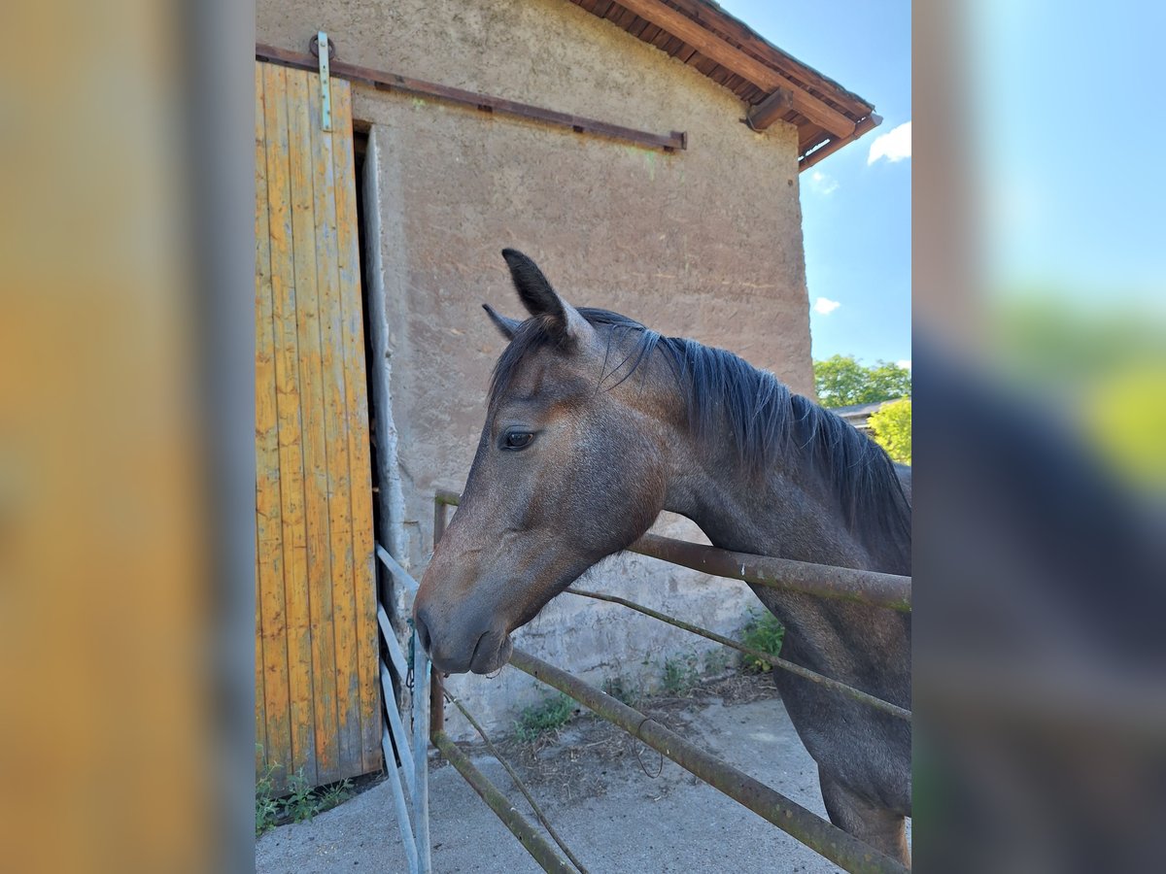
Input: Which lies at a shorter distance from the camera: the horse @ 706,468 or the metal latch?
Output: The horse, by the look of it.
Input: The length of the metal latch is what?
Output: It's 36cm long.
